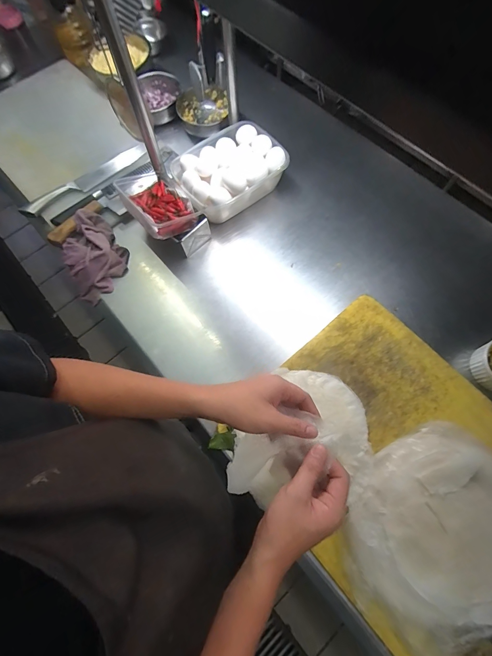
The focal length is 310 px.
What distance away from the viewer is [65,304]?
1.626 meters

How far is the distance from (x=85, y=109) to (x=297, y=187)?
680 millimetres

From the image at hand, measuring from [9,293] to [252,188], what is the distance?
5.535 feet

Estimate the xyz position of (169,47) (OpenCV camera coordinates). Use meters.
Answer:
(-0.226, -0.828, 0.913)

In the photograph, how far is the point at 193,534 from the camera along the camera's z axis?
0.286 meters

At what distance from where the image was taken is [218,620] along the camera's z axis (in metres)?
0.314

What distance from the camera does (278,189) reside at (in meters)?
0.744

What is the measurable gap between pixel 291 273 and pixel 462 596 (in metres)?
0.570

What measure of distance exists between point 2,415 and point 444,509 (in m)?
0.552

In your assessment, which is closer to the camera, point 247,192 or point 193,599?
point 193,599

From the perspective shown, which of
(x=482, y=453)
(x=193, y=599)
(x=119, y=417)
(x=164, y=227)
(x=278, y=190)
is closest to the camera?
(x=193, y=599)

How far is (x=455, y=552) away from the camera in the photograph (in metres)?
0.428

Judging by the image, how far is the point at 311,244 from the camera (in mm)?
686

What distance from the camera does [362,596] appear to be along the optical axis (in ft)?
1.438

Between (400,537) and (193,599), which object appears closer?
(193,599)

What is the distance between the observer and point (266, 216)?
0.721 m

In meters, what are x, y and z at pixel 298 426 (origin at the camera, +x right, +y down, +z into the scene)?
(0.064, 0.120, 0.376)

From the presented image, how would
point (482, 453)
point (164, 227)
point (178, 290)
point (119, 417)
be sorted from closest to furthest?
point (119, 417)
point (482, 453)
point (164, 227)
point (178, 290)

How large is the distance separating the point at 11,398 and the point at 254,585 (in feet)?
0.971

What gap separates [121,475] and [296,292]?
0.484m

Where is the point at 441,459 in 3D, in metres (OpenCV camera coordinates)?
(0.297, 0.200, 0.471)

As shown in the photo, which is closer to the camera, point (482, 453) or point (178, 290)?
point (482, 453)

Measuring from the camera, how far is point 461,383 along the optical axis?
561 mm
